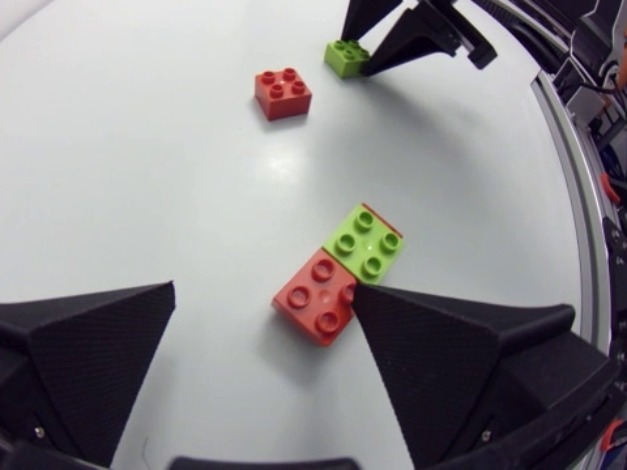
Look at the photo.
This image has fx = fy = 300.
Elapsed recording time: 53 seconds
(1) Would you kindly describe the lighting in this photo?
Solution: The scene is brightly lit, with a soft glare reflecting off the table surface.
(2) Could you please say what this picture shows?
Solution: Red and green toy building bricks sit on a pale table, with dark gripper fingers in the foreground and another dark gripper holding a green brick near the top.
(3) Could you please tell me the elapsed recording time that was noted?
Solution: 53 seconds
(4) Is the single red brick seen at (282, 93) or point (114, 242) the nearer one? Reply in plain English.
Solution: The nearer one is point (114, 242).
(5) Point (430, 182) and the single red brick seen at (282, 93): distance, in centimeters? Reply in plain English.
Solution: Close to 11.9 cm.
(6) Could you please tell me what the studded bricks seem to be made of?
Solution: Shiny plastic
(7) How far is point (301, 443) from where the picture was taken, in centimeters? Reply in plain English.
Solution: The depth is 12.2 cm.
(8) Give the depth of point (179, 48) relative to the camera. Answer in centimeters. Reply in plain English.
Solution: Approximately 21.2 cm.
